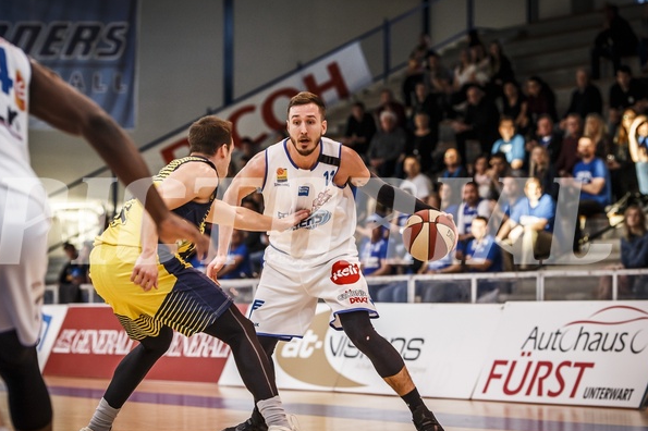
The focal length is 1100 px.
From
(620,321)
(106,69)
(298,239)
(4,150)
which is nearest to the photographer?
(4,150)

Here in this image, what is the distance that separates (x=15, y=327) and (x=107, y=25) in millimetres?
19773

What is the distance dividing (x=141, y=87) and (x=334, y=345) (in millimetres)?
13542

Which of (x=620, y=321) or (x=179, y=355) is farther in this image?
(x=179, y=355)

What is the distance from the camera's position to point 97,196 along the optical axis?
22.9 m

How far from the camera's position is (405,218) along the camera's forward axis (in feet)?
50.4

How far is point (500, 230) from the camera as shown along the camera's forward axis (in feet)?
43.1

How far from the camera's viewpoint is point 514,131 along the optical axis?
51.9 feet

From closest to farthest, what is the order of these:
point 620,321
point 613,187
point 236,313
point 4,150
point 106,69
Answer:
point 4,150 → point 236,313 → point 620,321 → point 613,187 → point 106,69

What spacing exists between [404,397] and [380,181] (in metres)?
1.50

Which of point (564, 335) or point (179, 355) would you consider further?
point (179, 355)

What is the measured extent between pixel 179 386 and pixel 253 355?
7768 mm

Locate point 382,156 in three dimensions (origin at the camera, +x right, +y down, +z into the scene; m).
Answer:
(0.96, -0.97, 17.94)

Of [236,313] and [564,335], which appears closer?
[236,313]

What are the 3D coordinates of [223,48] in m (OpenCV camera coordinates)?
(-2.32, -3.87, 25.36)

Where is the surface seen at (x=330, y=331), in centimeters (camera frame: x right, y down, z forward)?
(8, 138, 1298)

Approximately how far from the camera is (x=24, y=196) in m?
3.79

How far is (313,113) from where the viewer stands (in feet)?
23.7

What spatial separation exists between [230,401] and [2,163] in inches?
305

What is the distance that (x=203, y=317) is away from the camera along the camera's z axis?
20.2 ft

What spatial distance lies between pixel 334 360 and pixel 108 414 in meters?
6.57

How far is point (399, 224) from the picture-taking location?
1543cm

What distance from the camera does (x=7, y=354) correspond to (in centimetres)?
407
